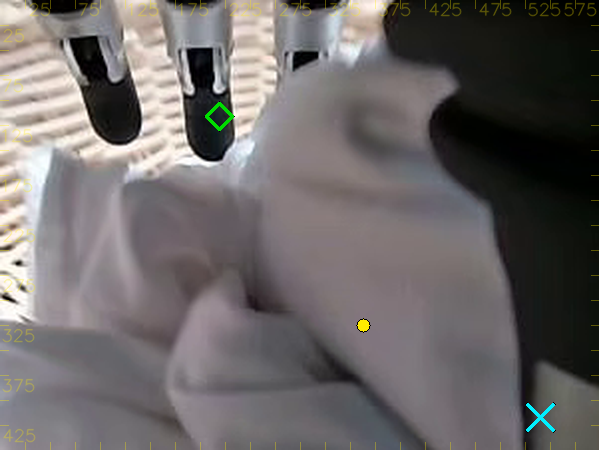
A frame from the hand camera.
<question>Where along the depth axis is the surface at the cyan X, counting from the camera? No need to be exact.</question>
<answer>7 cm</answer>
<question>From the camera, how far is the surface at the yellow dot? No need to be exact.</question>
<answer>13 cm</answer>
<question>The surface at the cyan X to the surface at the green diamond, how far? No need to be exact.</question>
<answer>12 cm</answer>
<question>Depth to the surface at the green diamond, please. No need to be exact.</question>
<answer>17 cm</answer>
